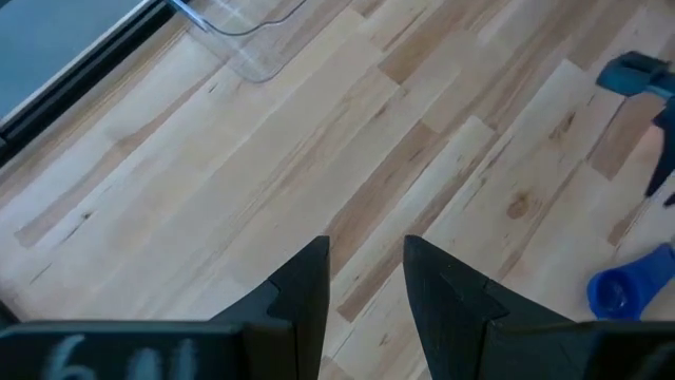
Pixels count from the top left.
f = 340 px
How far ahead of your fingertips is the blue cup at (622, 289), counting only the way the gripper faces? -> About 0.214 m along the axis.
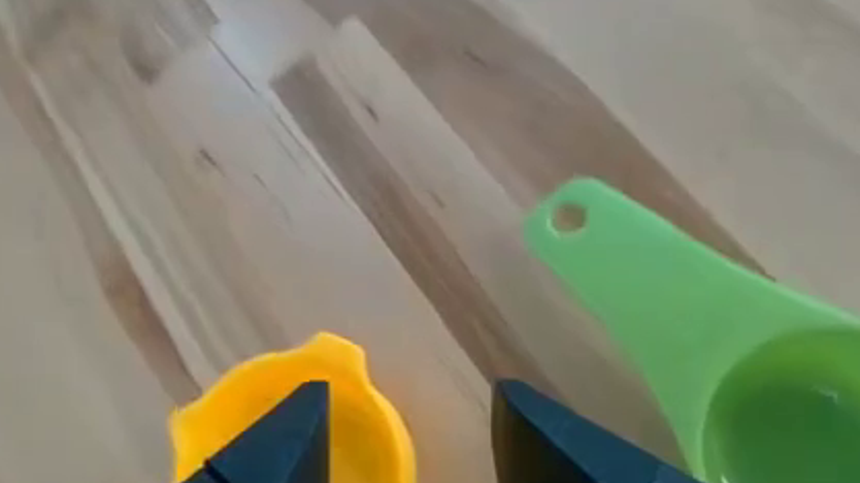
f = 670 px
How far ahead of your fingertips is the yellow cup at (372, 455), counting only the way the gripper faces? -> About 0.070 m along the axis.
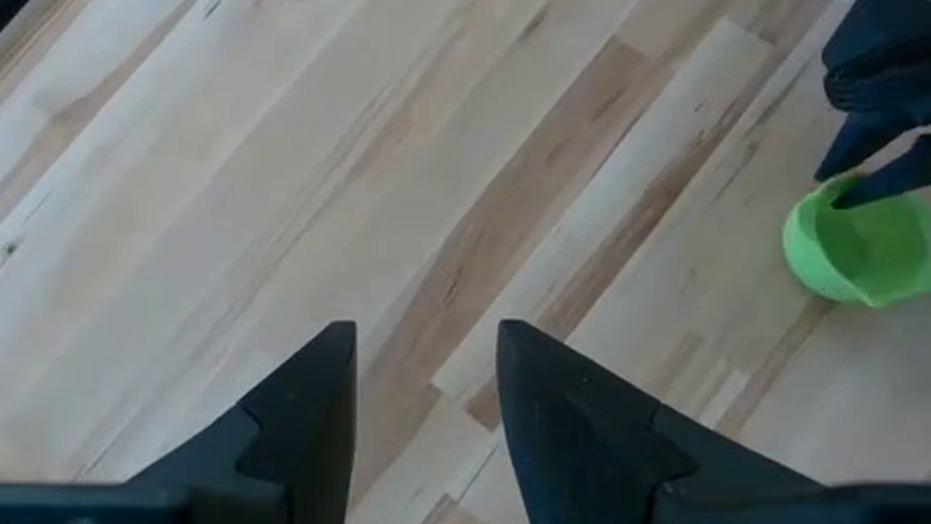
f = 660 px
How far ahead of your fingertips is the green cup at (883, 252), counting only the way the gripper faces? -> About 0.216 m along the axis.
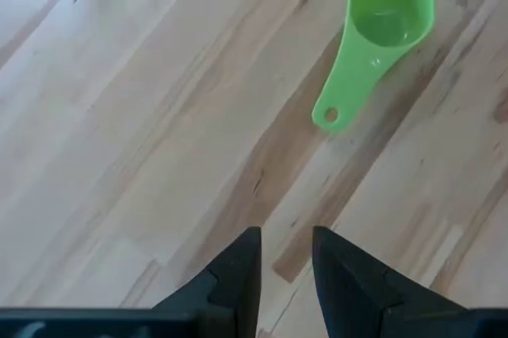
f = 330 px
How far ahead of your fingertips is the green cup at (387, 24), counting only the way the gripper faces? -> About 0.214 m along the axis.
